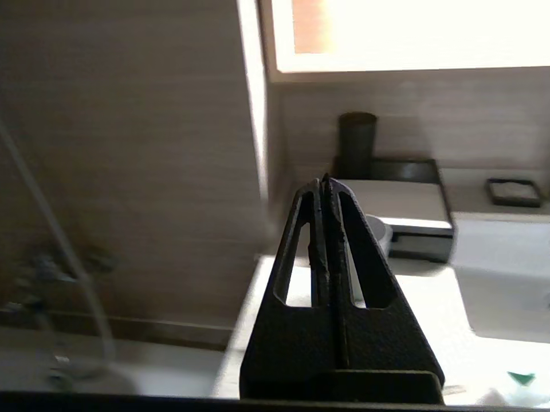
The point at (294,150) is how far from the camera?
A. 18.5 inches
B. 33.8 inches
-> B
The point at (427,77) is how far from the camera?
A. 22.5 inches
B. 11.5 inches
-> A
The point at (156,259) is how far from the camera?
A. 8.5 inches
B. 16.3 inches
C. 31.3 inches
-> C
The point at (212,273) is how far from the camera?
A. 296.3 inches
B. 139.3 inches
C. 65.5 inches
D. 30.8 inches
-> D
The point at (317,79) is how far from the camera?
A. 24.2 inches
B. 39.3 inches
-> A
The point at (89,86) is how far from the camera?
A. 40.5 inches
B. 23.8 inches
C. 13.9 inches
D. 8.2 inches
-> B
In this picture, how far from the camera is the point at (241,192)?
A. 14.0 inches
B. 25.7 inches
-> B
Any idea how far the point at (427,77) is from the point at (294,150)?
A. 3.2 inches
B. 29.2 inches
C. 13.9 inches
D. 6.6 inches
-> C
